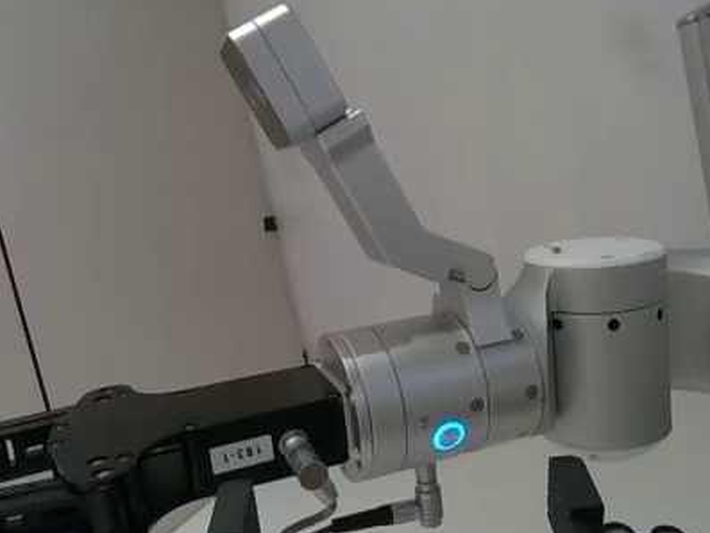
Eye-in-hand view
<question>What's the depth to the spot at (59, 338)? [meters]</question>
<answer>0.565</answer>
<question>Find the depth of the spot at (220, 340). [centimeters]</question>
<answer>76.0</answer>
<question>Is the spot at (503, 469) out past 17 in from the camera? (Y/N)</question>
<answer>Y</answer>
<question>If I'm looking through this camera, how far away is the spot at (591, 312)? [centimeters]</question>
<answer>27.1</answer>
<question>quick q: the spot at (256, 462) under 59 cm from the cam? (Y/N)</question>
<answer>Y</answer>
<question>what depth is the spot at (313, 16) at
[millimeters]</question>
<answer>831</answer>
